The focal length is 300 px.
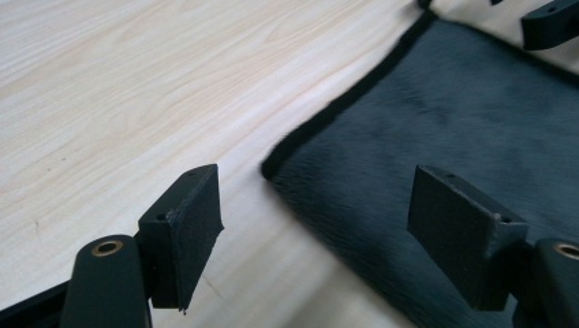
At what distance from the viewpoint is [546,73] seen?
184mm

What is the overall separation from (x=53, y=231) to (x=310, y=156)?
0.120 m

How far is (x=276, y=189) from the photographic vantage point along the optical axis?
14.3 centimetres

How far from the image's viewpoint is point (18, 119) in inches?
6.37

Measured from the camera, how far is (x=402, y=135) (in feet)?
0.513

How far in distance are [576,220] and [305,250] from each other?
126 mm

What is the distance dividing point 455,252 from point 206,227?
6.8cm

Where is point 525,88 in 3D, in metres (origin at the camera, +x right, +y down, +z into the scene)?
(0.144, -0.046, 0.178)

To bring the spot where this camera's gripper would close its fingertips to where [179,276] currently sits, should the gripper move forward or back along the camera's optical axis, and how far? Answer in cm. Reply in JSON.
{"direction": "back", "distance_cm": 4.4}

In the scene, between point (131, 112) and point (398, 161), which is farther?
point (131, 112)

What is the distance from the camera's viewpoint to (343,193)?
0.133 m

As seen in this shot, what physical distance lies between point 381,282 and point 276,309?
44 mm

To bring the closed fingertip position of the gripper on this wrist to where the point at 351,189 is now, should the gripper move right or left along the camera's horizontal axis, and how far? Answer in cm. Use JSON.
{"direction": "right", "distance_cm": 1.8}

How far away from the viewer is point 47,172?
0.475 ft

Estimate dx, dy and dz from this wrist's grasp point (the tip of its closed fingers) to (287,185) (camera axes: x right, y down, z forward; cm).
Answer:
(-1.1, 0.4, 2.8)

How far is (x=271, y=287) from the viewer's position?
12.1 cm

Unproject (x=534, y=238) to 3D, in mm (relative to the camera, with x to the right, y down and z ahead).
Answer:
(97, 30, 116)

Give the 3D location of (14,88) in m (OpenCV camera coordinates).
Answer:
(-0.162, -0.045, 0.174)

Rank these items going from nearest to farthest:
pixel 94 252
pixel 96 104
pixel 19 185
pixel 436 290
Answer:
pixel 94 252, pixel 436 290, pixel 19 185, pixel 96 104

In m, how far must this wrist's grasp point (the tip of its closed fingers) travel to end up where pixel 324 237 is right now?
0.033

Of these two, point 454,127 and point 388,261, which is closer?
point 388,261

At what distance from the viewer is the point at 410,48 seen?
19.6cm

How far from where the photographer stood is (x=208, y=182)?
8.9 cm

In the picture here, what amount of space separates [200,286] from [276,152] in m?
0.069

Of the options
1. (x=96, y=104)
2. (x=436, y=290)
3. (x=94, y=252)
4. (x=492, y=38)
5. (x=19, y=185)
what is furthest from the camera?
(x=492, y=38)

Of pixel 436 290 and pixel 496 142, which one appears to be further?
pixel 496 142

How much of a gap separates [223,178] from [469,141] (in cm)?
13.1
